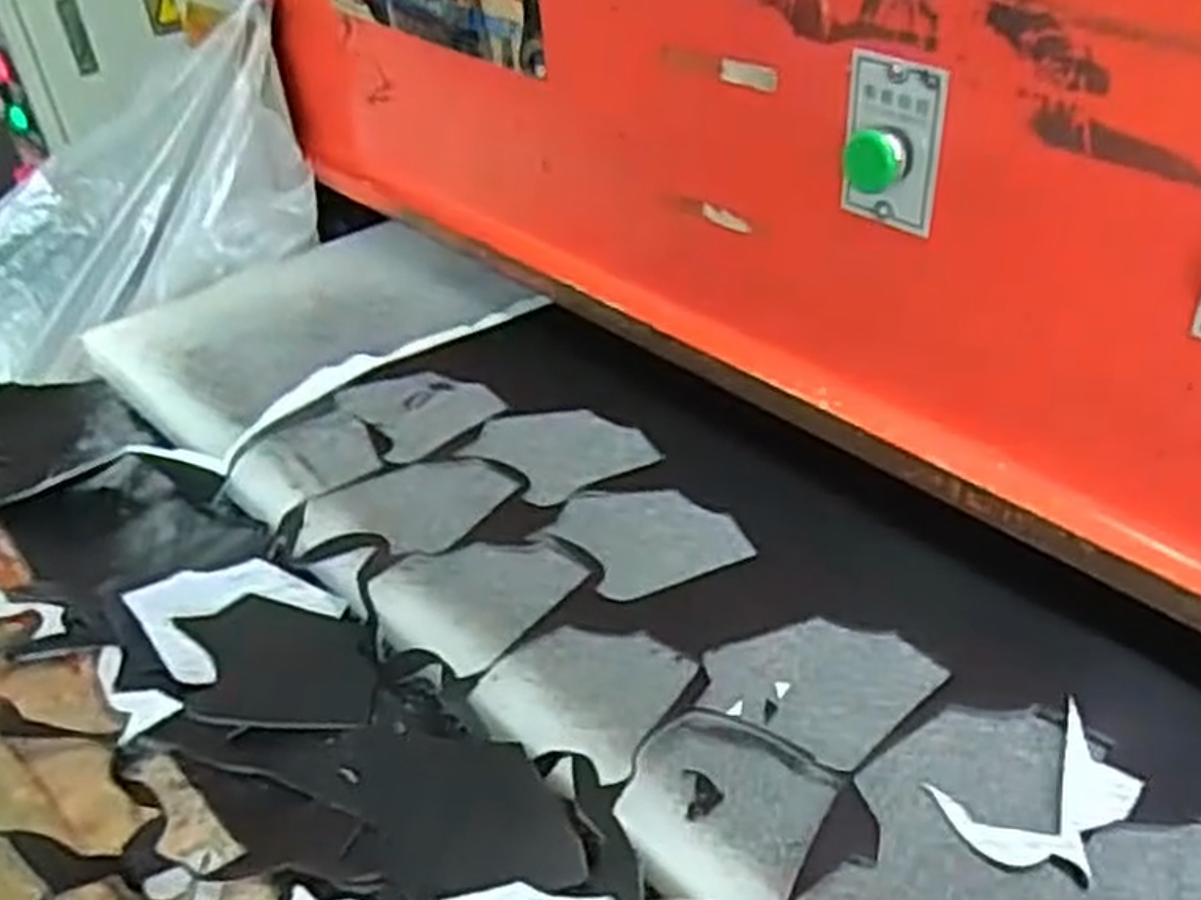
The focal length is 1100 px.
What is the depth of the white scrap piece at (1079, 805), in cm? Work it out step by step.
Opposite edges: (922, 787), (1144, 784)
True size ~ 11.1 cm
Size in the image = sqrt((1144 - 922)**2 + (787 - 784)**2) = 222 px
Distance = focal length * true size / size in the image = 1100 * 11.1 / 222 = 55.0 cm
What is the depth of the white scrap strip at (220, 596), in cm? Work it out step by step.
Opposite edges: (174, 680), (339, 597)
True size ~ 12.0 cm
Size in the image = sqrt((339 - 174)**2 + (680 - 597)**2) = 185 px
Distance = focal length * true size / size in the image = 1100 * 12.0 / 185 = 71.4 cm
